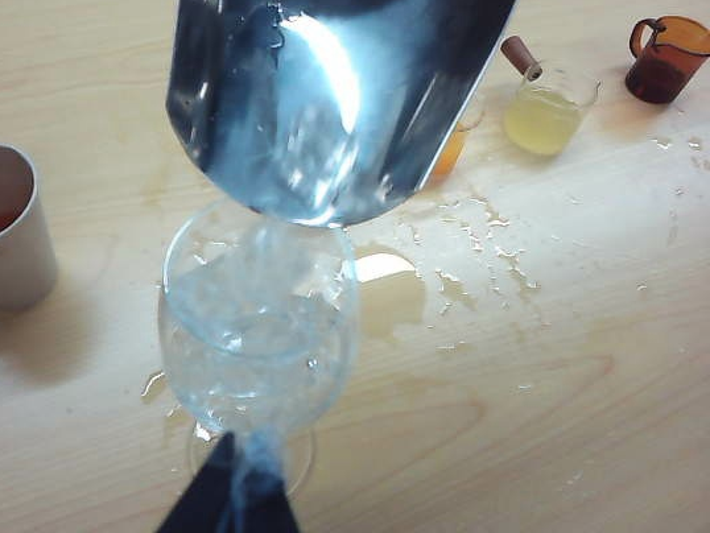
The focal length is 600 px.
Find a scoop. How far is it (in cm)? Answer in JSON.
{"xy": [342, 21], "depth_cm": 21.6}
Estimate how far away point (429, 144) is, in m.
0.207
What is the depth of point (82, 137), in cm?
49.2
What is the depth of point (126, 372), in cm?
37.8
